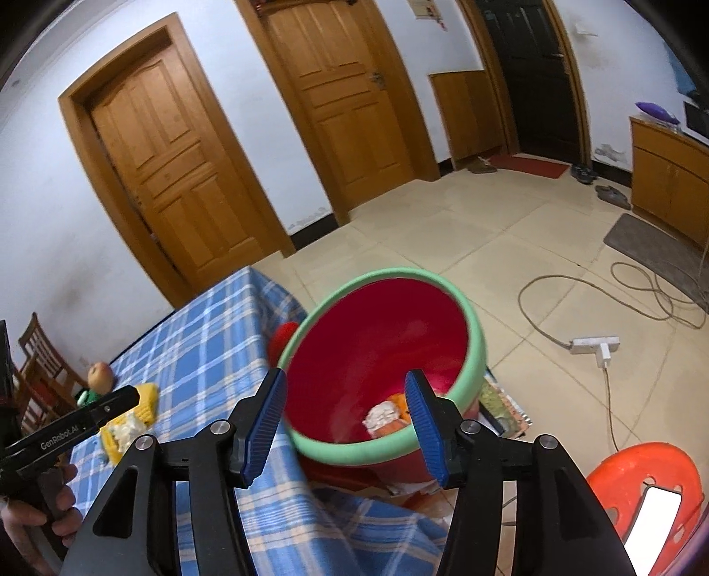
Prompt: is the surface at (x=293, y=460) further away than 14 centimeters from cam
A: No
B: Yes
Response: B

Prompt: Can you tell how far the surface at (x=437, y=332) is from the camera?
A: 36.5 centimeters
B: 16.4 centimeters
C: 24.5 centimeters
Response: A

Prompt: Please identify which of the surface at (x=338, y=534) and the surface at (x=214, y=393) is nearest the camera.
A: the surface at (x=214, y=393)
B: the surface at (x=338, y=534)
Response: B

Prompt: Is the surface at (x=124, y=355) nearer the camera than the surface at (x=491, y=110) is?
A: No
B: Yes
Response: B

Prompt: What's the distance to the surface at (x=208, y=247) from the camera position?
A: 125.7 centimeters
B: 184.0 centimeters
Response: B

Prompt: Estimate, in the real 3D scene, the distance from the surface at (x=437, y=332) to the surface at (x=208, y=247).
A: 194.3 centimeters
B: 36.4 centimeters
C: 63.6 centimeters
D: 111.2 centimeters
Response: A

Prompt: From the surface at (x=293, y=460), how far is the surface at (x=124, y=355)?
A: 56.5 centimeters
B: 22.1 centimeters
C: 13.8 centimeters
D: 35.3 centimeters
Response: A

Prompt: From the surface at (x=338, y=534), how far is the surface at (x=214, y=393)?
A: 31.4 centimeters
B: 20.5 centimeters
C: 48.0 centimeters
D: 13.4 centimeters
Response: B

